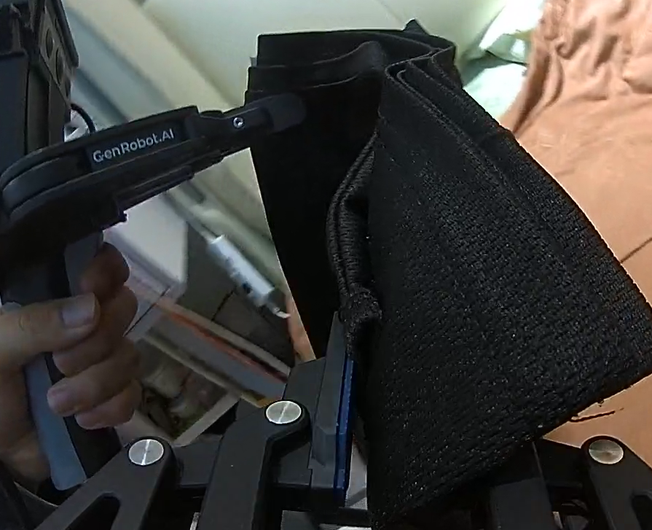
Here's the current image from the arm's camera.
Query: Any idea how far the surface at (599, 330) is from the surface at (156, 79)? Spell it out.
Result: fifty-nine centimetres
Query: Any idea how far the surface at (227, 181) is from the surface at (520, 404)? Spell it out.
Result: fifty-eight centimetres
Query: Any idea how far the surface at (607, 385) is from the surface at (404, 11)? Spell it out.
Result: eighty-seven centimetres
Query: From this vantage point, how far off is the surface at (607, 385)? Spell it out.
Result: six centimetres
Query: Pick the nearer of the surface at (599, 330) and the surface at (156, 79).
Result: the surface at (599, 330)
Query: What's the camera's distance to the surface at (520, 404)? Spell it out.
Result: seven centimetres
